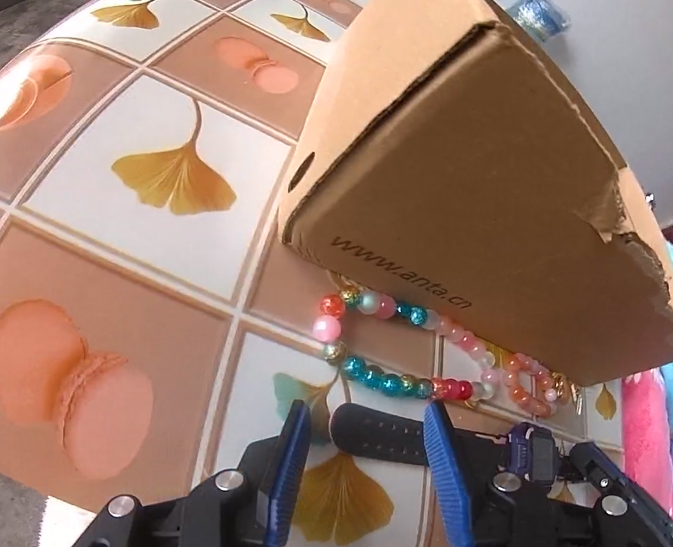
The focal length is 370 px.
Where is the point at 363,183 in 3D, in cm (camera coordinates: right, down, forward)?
(0.8, -3.0, 11.8)

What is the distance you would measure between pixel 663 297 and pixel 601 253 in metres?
0.069

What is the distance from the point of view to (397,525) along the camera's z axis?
124 mm

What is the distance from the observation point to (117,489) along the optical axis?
0.271ft

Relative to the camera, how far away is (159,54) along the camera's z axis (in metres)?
0.160

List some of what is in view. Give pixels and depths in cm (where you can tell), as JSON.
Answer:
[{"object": "multicoloured bead bracelet", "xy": [392, 359]}, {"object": "table", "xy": [82, 257], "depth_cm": 10.6}, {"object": "open cardboard box", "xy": [470, 174], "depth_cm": 10.8}]

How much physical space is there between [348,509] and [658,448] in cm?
46.4

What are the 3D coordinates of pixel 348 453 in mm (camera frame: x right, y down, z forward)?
(4, 68, 128)

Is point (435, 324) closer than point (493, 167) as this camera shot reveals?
No

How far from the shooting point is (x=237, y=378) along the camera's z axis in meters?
0.120

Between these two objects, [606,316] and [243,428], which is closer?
[243,428]

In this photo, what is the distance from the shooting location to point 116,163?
0.414 ft

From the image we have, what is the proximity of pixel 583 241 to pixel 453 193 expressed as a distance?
61 millimetres

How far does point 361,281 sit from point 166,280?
0.279 feet

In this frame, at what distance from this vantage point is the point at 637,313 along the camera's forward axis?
0.519ft

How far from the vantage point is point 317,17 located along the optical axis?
27.4 cm

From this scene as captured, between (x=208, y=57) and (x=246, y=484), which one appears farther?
(x=208, y=57)

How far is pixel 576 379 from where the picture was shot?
25.0 centimetres
